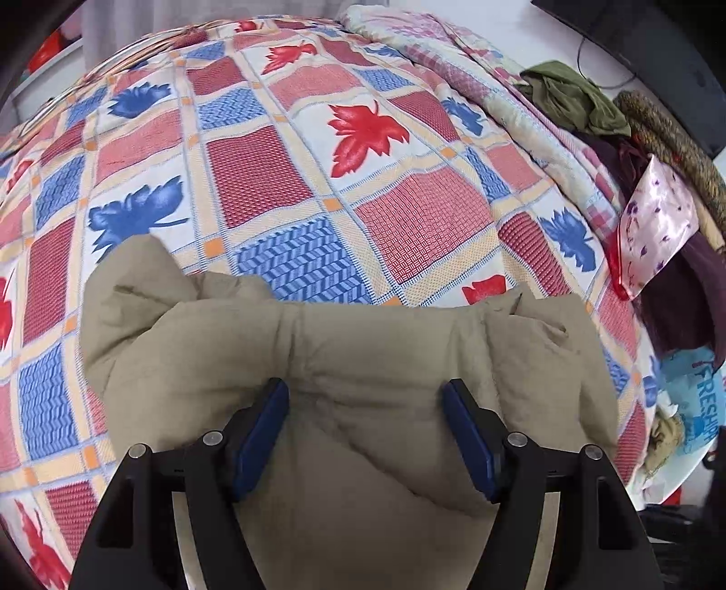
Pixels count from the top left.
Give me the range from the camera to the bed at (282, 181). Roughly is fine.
0.27 m
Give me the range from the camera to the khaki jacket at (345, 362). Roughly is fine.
0.12 m
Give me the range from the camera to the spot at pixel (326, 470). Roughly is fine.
0.10 m
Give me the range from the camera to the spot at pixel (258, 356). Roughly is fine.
0.11 m
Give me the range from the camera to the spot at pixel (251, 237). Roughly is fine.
0.23 m
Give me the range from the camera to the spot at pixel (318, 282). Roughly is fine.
0.22 m
